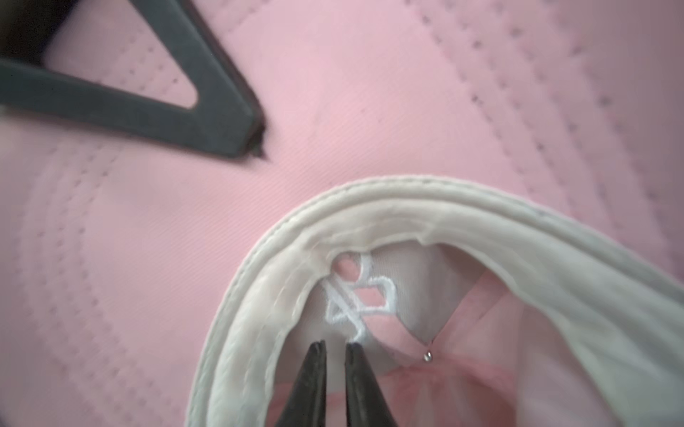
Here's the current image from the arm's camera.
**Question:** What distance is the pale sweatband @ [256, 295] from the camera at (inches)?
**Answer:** 3.0

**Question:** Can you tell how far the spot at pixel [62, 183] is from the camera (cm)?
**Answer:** 6.5

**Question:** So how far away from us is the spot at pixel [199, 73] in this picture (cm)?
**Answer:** 5.8

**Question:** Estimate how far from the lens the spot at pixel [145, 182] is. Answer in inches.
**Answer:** 2.7

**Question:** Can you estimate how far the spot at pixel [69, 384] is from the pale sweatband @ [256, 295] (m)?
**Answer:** 0.061

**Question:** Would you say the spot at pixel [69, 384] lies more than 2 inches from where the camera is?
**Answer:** Yes.

